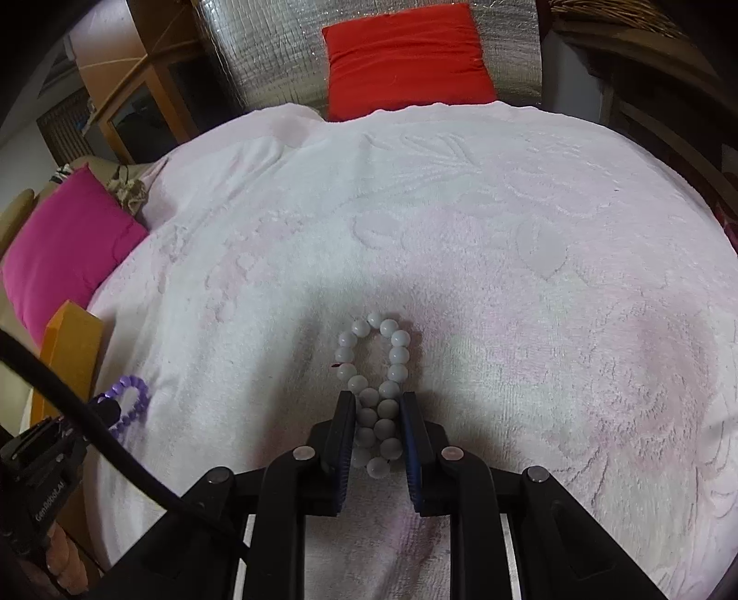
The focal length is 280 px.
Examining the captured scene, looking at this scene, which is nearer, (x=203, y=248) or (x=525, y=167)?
(x=525, y=167)

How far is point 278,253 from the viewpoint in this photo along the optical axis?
20.7cm

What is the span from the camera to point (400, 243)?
7.11 inches

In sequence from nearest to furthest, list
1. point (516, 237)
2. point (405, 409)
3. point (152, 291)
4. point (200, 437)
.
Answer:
point (405, 409) → point (200, 437) → point (516, 237) → point (152, 291)

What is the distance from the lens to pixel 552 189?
19.0 cm

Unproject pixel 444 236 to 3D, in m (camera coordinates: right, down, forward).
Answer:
(0.047, -0.058, 0.177)

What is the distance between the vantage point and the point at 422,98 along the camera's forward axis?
457 mm

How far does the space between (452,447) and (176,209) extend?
64.5 centimetres

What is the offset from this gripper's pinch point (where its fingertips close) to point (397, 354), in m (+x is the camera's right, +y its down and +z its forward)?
(0.010, -0.022, 0.007)

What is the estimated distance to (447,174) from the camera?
0.223 meters

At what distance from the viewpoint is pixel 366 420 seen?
0.387 feet

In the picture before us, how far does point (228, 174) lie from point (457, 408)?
1.607 ft

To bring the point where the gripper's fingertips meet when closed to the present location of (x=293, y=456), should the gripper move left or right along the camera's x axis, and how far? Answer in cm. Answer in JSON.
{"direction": "left", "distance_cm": 2.5}

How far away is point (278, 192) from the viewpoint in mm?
286

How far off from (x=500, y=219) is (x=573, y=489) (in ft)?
0.569

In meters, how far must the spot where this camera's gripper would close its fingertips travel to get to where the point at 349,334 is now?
0.040

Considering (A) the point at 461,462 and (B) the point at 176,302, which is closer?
(A) the point at 461,462

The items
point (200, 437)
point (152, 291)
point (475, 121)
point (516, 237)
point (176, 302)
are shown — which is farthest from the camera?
point (475, 121)

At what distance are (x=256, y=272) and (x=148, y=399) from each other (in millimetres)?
141

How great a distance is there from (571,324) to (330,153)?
1.133 ft

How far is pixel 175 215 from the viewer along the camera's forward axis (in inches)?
17.01

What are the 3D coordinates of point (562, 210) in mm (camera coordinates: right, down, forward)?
(149, -90, 174)

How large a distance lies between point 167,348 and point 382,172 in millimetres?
255

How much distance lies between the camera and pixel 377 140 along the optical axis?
31.5 centimetres

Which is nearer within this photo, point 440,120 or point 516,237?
point 516,237

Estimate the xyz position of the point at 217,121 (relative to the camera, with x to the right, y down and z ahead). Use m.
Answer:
(-0.527, -0.686, 0.662)

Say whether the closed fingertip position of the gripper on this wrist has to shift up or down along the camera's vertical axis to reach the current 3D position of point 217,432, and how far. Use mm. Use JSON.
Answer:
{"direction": "down", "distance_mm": 26}
